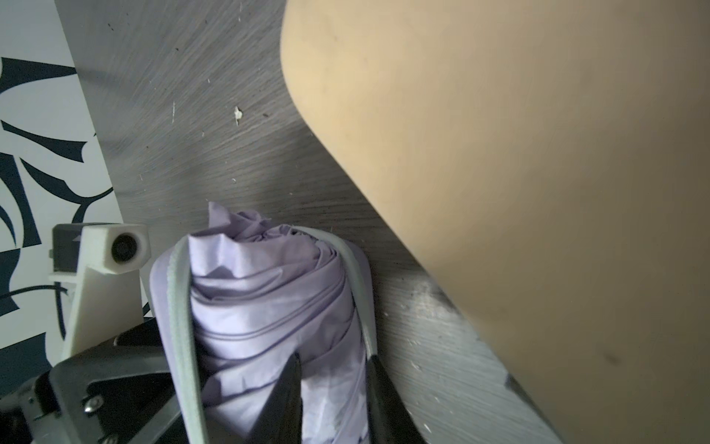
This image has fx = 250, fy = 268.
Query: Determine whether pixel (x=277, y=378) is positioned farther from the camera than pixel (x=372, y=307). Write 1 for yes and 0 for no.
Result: 0
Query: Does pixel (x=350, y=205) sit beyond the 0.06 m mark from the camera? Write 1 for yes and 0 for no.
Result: 1
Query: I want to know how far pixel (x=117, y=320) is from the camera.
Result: 0.177 m.
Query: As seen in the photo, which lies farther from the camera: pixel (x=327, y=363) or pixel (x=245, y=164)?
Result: Pixel (x=245, y=164).
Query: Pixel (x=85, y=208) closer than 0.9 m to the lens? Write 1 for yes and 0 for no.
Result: 1
